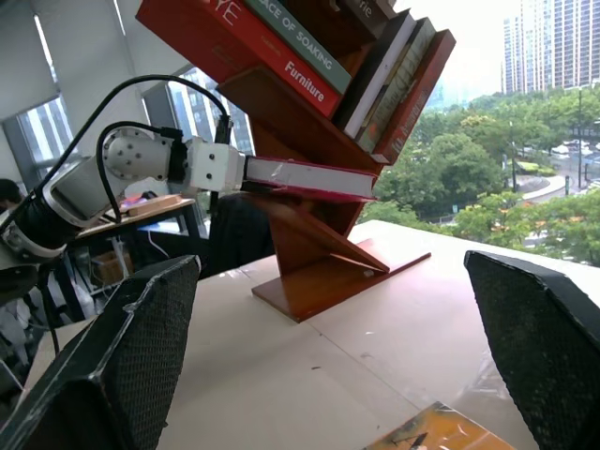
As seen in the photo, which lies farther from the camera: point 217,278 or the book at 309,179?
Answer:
point 217,278
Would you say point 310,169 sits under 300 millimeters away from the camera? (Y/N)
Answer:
N
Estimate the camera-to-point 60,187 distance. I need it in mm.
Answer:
around 370 millimeters
